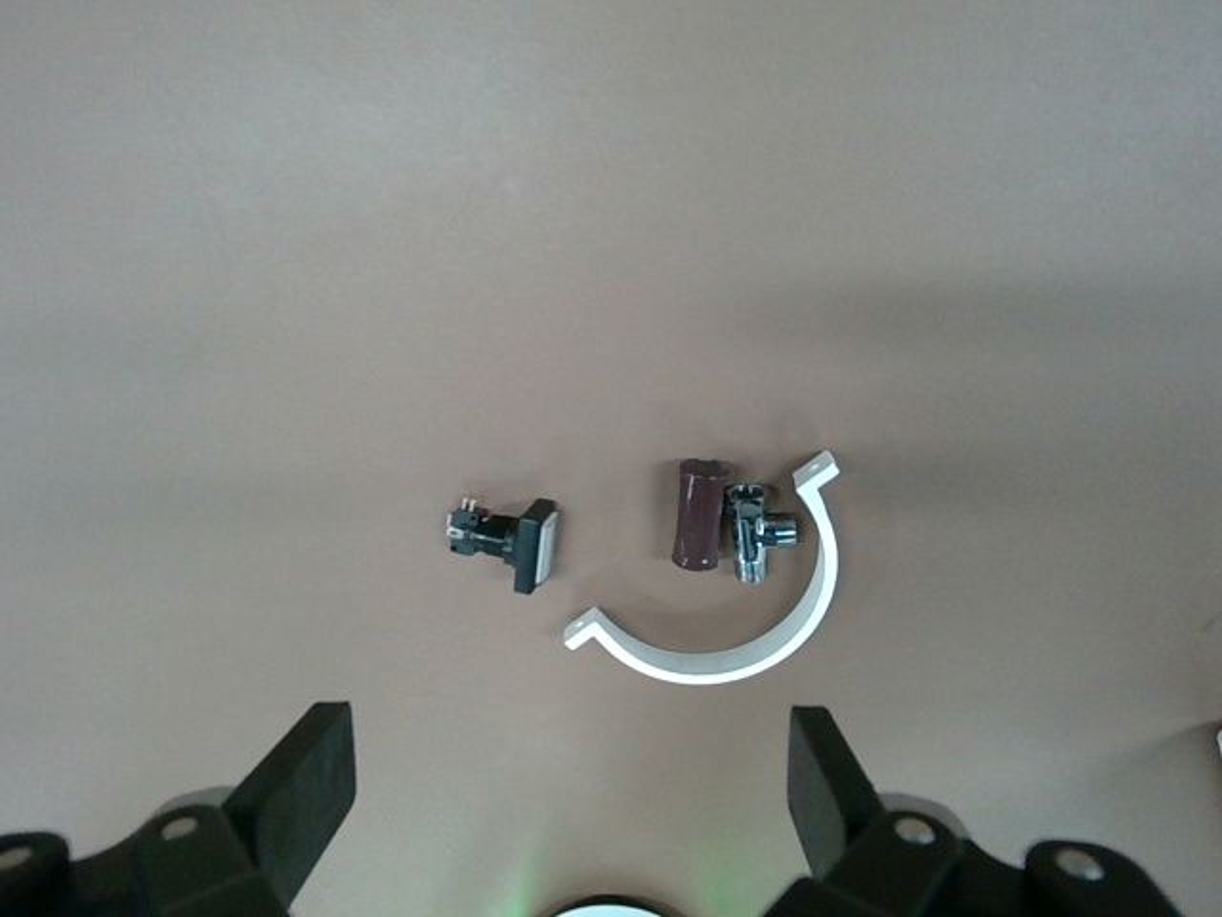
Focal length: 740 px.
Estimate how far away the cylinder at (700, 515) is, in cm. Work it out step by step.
Actual size ≈ 6.5 cm
Edges: (696, 571), (706, 460)
Size in the image = √((706 - 696)² + (571 - 460)²) = 111 px
Distance from the camera = focal length · actual size / size in the image = 740 · 6.5 / 111 = 43.3 cm
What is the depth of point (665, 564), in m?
0.47
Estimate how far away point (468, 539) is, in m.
0.45
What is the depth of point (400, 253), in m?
0.41
